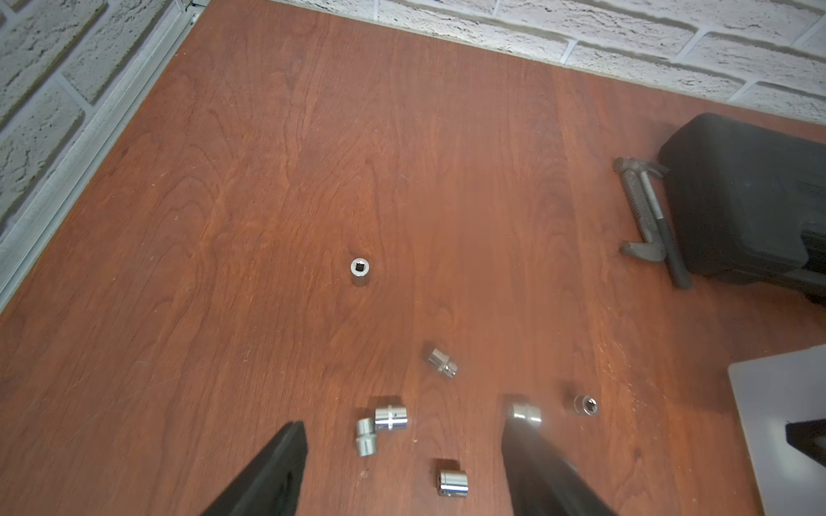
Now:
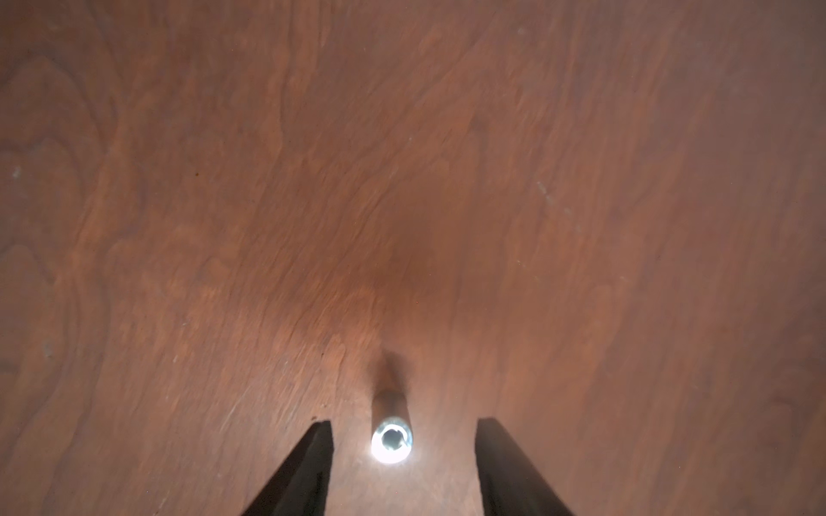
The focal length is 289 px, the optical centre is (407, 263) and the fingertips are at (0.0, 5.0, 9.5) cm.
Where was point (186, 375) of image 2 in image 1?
[256, 283]
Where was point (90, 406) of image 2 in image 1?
[208, 309]
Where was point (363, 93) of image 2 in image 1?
[319, 161]
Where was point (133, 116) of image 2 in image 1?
[225, 188]
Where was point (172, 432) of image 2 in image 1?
[251, 312]
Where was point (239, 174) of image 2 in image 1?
[272, 198]
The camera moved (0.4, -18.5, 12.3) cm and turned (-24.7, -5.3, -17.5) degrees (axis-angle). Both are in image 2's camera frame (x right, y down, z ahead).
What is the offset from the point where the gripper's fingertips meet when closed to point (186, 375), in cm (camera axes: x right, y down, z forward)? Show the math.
Match in image 1: (256, 283)
Lens distortion: small
Without the rotation = (256, 283) rotated by (24.7, 5.3, 17.5) degrees = (296, 111)
Disparity in y = 111 - 375 = -264 px
Pixels from centre = 111 - 263 = -152 px
Depth = (focal length · move down - pixels from centre · move ahead) / disparity = (289 · (-18.5) - (-152) · 12.3) / (-264) = (-5346.5 - (-1869.6)) / (-264) = -3476.9 / (-264) = 13.2 cm
Right of the camera ≈ -10.1 cm
Down from the camera ≈ 4.8 cm
From the fingertips = (right, down, depth) - fingertips = (-10.1, 4.8, 13.2) - (0.0, 5.0, 9.5) = (-10.1, -0.2, 3.7) cm
Between the fingers? no
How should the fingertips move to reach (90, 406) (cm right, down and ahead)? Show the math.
Match in image 1: (208, 309)
Lens distortion: small
Without the rotation = (208, 309) rotated by (24.7, 5.3, 17.5) degrees = (248, 125)
Disparity in y = 125 - 406 = -281 px
Pixels from centre = 125 - 263 = -138 px
Depth = (focal length · move down - pixels from centre · move ahead) / disparity = (289 · (-18.5) - (-138) · 12.3) / (-281) = (-5346.5 - (-1697.4)) / (-281) = -3649.1 / (-281) = 13.0 cm
Right of the camera ≈ -14.4 cm
Down from the camera ≈ 6.0 cm
From the fingertips = (right, down, depth) - fingertips = (-14.4, 6.0, 13.0) - (0.0, 5.0, 9.5) = (-14.4, 1.0, 3.5) cm
Between the fingers? no
